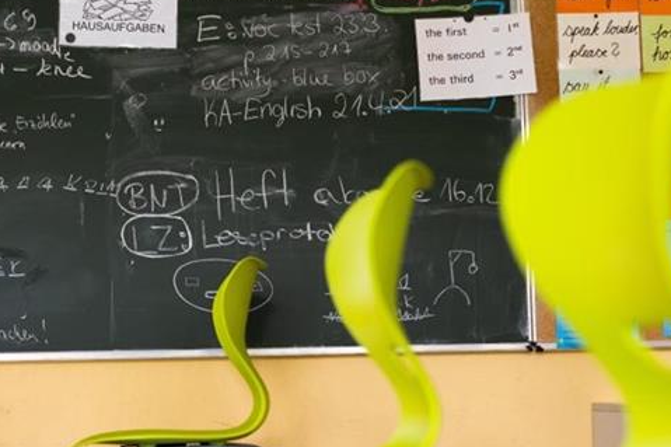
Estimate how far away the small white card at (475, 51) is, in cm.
444.1
